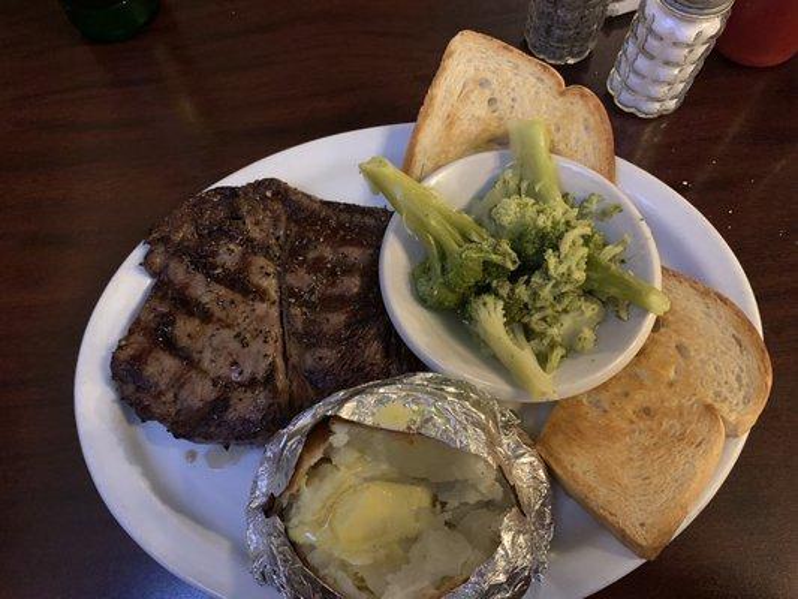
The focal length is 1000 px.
Query: How far does the camera sit from the toasted bread slice at pixel 661,420? In inches, please.
Result: Looks like 17 inches.
Query: Please tell me whether point 126,99 or the steamed broccoli floret at pixel 442,240 is farther from the camera.
Result: It's point 126,99.
Query: How far off is the white bowl from whoever took this picture? In inches, please.
Result: Roughly 17 inches from the viewpoint.
Query: Tell me the distance from the viewpoint to point 32,509. In inches, please.
Result: Point 32,509 sits about 18 inches away.
Query: Is point 479,202 further back in the scene than point 77,11? Return a boolean.
Result: False
Query: How far from point 77,11 is the steamed broccoli floret at pixel 442,240? In inches, please.
Result: The distance is about 11 inches.
